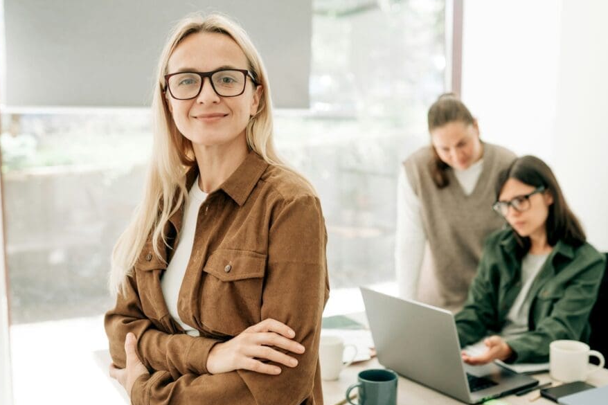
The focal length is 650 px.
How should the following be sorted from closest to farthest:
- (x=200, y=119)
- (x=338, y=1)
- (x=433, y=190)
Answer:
1. (x=200, y=119)
2. (x=433, y=190)
3. (x=338, y=1)

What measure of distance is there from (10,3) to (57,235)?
90 centimetres

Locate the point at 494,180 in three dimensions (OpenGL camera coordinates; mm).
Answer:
(732, 85, -2501)

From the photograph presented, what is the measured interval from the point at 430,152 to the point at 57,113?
1.47m

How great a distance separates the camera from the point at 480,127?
357 cm

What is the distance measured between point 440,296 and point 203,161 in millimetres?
1533

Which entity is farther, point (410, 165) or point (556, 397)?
point (410, 165)

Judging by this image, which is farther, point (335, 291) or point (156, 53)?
point (335, 291)

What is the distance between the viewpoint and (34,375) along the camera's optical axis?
2.70 m

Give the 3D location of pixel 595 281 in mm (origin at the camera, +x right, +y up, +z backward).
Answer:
(898, -243, -1988)

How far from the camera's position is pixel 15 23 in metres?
2.39

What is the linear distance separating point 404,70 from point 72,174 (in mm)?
1763

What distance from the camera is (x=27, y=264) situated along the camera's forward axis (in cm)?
264

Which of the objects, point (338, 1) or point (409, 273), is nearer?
point (409, 273)

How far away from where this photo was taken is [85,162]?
2719 millimetres

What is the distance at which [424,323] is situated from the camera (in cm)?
158

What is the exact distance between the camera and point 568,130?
9.69ft

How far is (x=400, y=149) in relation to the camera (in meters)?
3.55

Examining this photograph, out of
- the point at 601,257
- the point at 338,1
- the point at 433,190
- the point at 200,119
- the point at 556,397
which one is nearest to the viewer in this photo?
the point at 200,119

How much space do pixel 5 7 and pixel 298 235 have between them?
1771 mm

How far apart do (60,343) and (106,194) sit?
65 cm

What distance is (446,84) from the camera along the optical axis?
3615mm

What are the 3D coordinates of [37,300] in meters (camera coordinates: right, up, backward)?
(-1.08, -0.39, -2.67)
